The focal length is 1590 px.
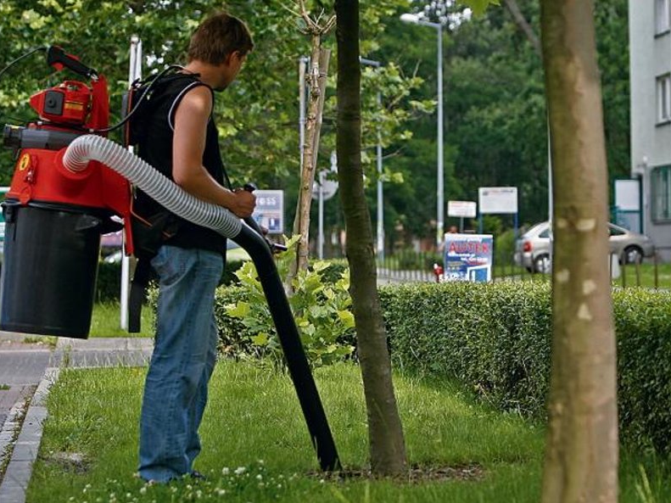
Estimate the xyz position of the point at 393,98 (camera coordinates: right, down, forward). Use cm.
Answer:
(107, -282, 2944)

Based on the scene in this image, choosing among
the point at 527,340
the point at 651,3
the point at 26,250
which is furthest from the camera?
the point at 651,3

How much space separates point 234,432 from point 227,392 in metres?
2.16

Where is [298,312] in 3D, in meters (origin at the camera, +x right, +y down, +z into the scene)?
(-0.29, 0.47, 12.33)

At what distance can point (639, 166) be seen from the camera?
50.7m

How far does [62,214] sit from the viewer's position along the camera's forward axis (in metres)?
6.46

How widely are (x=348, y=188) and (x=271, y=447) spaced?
1685 millimetres

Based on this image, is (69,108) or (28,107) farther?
(28,107)

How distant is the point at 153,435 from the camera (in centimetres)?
652

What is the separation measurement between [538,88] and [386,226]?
1068 centimetres

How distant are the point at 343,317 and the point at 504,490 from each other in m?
5.92

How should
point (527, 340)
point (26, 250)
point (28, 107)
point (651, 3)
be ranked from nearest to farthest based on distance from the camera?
point (26, 250) < point (527, 340) < point (28, 107) < point (651, 3)

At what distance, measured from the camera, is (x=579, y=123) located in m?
4.45

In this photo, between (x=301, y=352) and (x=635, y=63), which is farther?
(x=635, y=63)

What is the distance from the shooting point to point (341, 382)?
1136 cm

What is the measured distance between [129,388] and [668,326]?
18.0 ft

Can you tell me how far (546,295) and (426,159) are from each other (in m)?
67.3

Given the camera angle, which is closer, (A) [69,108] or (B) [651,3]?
(A) [69,108]

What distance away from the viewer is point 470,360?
10928 mm

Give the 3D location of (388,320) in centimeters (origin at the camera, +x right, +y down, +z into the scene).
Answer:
(46, 60, 1394)

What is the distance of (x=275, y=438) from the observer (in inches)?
332

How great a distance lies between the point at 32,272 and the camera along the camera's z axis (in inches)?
255

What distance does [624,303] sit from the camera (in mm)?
8098
